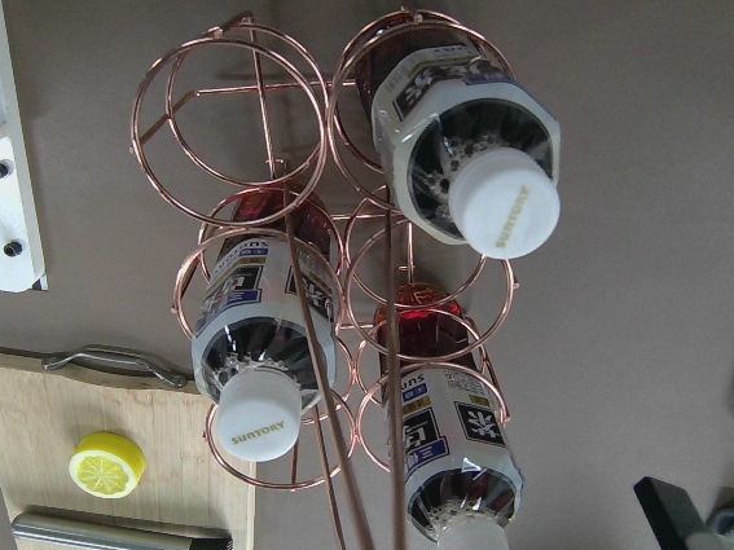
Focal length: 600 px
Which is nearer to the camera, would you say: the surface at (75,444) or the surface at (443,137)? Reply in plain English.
For the surface at (75,444) versus the surface at (443,137), closer to the camera is the surface at (443,137).
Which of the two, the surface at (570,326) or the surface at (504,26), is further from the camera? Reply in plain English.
Of the surface at (570,326) and the surface at (504,26), the one farther from the camera is the surface at (570,326).
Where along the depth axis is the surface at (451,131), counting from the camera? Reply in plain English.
Along the camera's viewing axis, the surface at (451,131) is 200 mm out.
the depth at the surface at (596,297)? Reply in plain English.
In this image, the depth of the surface at (596,297) is roughly 431 mm.
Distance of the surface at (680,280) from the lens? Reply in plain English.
From where the picture was taken, the surface at (680,280) is about 419 mm away.
